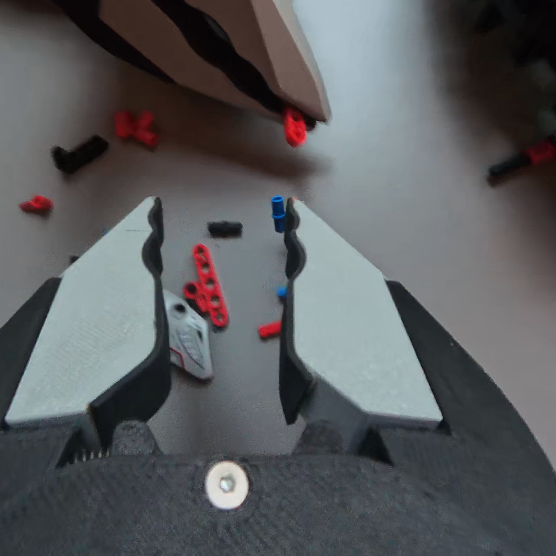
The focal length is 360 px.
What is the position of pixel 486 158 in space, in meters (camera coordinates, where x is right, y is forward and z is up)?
(0.083, 0.158, 0.051)

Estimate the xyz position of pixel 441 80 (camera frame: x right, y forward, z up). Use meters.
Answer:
(0.070, 0.162, 0.088)

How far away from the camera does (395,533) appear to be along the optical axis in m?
0.052

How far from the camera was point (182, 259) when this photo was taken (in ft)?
0.570

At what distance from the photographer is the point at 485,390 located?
76 mm

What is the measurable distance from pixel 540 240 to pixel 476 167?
36mm

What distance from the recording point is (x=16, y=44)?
0.203 metres

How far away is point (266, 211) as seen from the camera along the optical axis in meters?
0.170

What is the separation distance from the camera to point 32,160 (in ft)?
0.632

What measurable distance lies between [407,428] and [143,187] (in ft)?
0.535

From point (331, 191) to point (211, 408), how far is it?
111 millimetres

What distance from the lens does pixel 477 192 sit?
0.157m

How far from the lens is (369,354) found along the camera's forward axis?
79 millimetres

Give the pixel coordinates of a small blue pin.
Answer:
(278, 213)

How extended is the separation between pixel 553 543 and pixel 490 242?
4.64 inches
